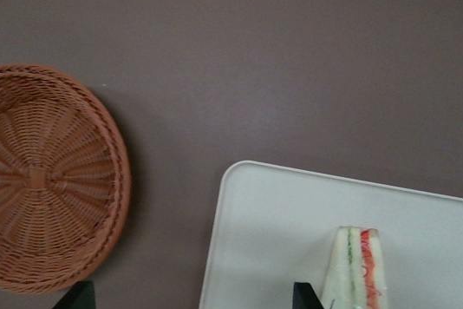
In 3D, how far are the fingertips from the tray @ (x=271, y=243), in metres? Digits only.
0.289
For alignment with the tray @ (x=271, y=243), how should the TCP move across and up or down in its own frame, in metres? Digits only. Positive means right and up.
(0.079, -0.078)
